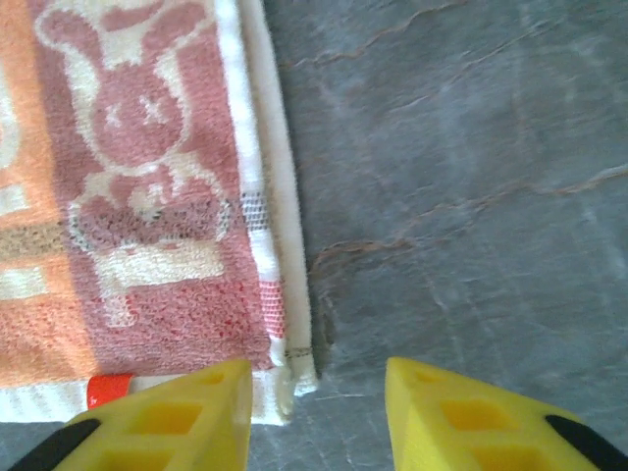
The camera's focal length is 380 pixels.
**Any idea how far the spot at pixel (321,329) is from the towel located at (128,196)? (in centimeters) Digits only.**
7.1

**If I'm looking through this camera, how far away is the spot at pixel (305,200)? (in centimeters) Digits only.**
11.2

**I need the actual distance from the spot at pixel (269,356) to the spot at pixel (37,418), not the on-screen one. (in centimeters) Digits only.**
9.0

